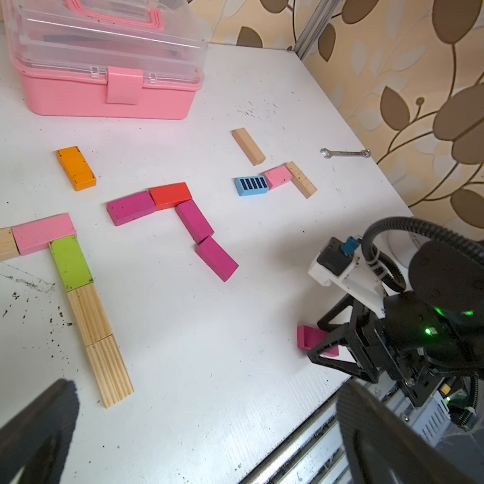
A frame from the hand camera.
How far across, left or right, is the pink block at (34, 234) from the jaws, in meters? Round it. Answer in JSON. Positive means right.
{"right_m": -0.20}

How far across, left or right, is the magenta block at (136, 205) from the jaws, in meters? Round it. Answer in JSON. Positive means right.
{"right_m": -0.10}

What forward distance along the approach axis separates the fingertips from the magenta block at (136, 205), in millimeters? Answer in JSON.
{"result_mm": 285}

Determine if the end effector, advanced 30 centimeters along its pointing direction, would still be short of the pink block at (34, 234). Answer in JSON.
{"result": false}

